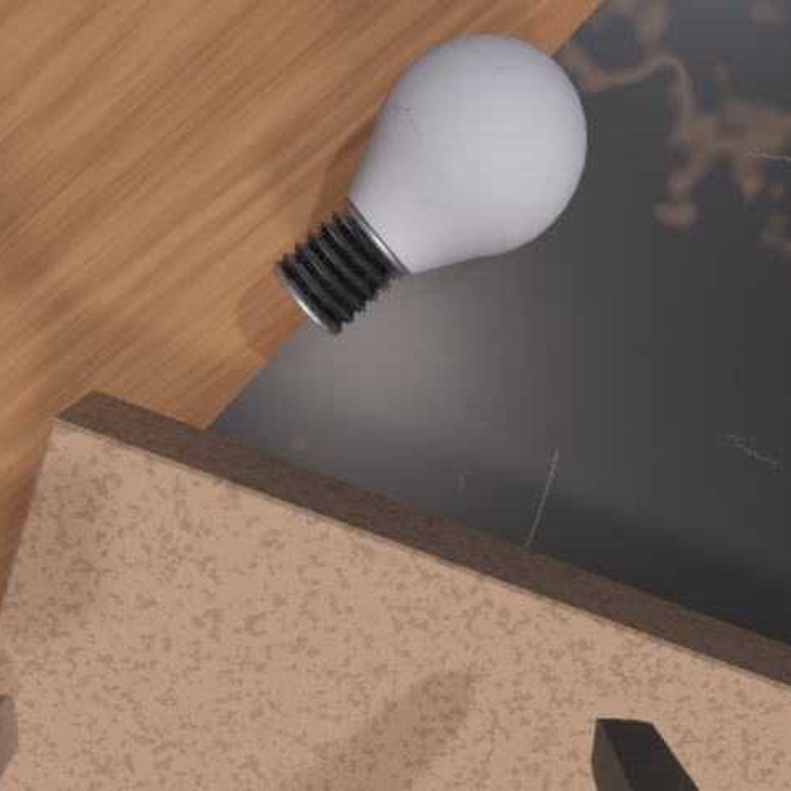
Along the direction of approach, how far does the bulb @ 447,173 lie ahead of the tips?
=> 27 mm
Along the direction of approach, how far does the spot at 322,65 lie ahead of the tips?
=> 60 mm
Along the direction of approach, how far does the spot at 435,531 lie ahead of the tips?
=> 48 mm
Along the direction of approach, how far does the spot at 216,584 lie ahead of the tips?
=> 35 mm
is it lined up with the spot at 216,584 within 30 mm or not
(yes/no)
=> yes
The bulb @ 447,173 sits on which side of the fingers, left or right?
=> right
